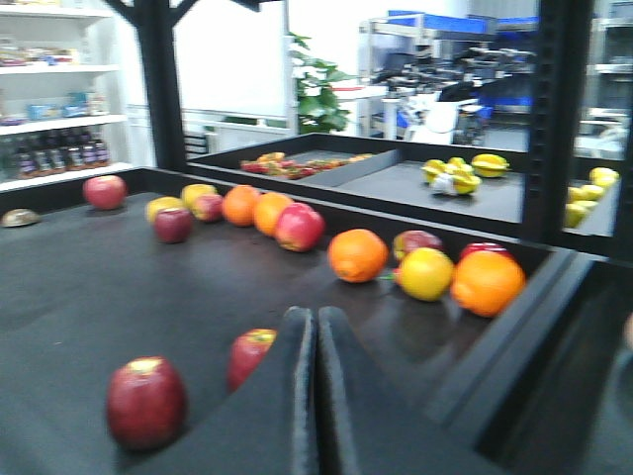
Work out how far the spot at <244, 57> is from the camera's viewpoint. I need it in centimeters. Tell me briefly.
From where the picture was taken, the spot at <244, 57> is about 204.0 cm away.

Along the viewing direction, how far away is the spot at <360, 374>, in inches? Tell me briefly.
The distance between the lens and the spot at <360, 374> is 3.4 in.

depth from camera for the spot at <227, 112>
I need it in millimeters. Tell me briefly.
In camera coordinates, the spot at <227, 112> has a depth of 2204 mm.

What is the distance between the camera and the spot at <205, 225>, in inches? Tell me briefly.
Seen from the camera, the spot at <205, 225> lies at a depth of 45.1 in.

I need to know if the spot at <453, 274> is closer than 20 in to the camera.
No.

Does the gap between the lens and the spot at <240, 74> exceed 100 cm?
Yes.

